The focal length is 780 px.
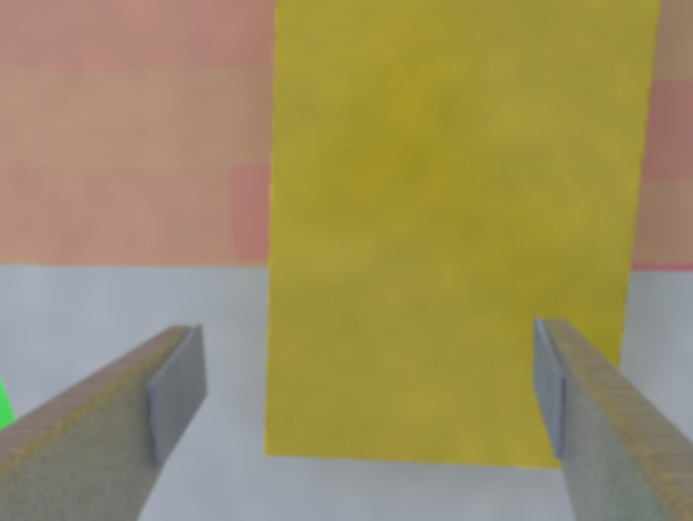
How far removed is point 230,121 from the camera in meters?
0.255

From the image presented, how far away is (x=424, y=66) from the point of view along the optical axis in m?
0.219

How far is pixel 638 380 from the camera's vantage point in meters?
0.265

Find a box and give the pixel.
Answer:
(457, 90)

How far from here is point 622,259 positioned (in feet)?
0.749

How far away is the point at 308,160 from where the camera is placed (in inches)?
9.03

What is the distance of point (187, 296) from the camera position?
0.891 feet

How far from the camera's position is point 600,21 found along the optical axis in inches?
8.32
